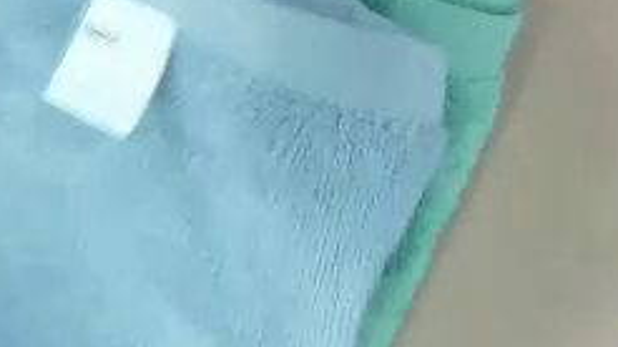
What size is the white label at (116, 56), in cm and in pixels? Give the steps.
Actual size ≈ 3.8 cm
Endpoints: (84, 122), (143, 2)
Apparent size = √((143 − 84)² + (122 − 2)²) = 134 px
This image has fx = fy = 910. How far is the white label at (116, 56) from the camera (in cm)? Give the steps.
Distance = focal length × actual size / apparent size = 910 × 3.8 / 134 = 25.8 cm
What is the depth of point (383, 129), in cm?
23.5
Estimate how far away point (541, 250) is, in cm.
29.4
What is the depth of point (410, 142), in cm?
23.6
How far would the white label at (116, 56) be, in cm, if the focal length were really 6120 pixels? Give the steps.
Distance = focal length × actual size / apparent size = 6120 × 3.8 / 134 = 173.6 cm
